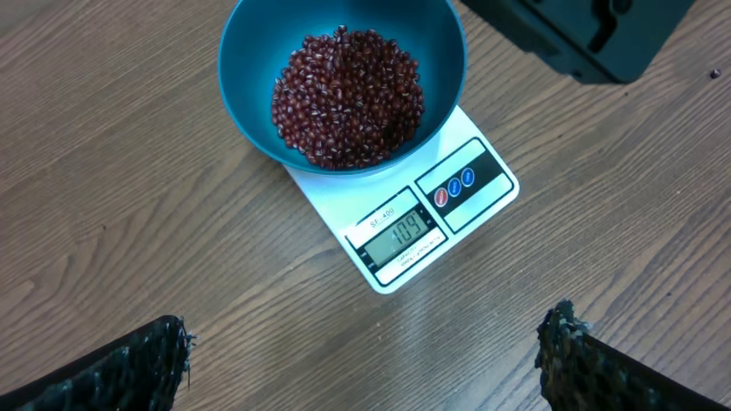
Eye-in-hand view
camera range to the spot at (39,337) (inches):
12.4
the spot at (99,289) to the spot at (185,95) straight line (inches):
7.6
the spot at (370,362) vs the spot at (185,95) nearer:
spot at (370,362)
